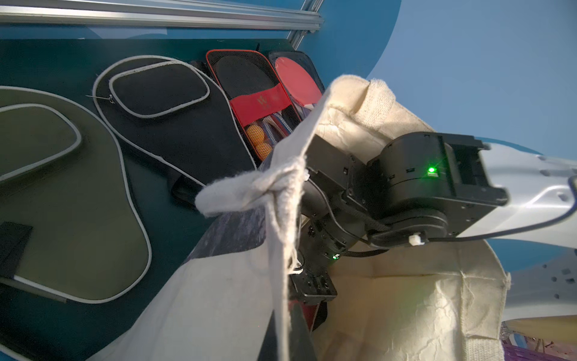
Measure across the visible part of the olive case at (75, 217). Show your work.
Physical size ≈ 23.0 cm
Opposite edges: (75, 102), (75, 300)
Apparent size = 300 - 102 = 198 px
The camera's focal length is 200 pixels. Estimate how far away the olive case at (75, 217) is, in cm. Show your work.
Depth = focal length · physical size / apparent size = 200 · 23.0 / 198 = 23.2 cm
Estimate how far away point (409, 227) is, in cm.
14.0
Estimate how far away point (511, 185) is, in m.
0.134
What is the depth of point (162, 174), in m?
0.303
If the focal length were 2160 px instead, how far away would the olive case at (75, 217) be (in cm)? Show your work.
Depth = focal length · physical size / apparent size = 2160 · 23.0 / 198 = 250.9 cm
